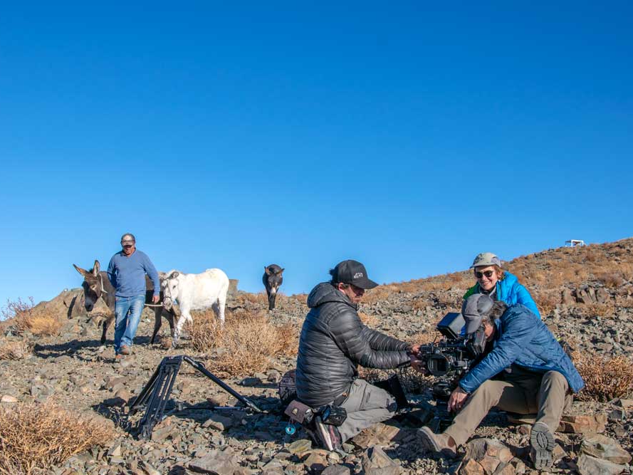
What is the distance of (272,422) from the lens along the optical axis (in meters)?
6.79

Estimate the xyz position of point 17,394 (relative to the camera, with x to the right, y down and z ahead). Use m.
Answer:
(-4.42, 2.33, 8.51)

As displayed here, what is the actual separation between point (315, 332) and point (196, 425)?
2.17 m

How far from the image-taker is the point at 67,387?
885 cm

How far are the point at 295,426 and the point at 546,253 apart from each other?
3539cm

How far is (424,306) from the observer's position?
16.7m

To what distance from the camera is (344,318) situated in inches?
219

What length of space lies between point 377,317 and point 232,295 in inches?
421

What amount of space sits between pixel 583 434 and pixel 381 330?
7546 millimetres

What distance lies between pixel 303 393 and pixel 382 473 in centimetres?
131

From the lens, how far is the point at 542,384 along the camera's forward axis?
5.31 meters

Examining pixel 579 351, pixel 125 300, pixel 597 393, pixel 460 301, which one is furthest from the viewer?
pixel 460 301

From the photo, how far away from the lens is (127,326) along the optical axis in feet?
35.0

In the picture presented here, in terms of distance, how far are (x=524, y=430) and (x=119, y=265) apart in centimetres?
786

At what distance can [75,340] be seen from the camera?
13860 millimetres

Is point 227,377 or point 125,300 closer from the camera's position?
point 227,377

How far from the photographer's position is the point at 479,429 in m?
5.80

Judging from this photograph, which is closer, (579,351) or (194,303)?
(579,351)

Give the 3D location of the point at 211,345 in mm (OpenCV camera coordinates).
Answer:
(-2110, 2184, 11637)

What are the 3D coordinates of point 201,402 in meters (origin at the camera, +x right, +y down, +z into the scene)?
(-1.54, 2.21, 7.70)

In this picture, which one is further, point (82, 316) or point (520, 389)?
point (82, 316)

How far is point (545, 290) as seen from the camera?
1711 centimetres

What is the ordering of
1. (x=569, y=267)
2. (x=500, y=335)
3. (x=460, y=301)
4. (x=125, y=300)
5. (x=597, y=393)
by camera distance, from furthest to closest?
(x=569, y=267)
(x=460, y=301)
(x=125, y=300)
(x=597, y=393)
(x=500, y=335)
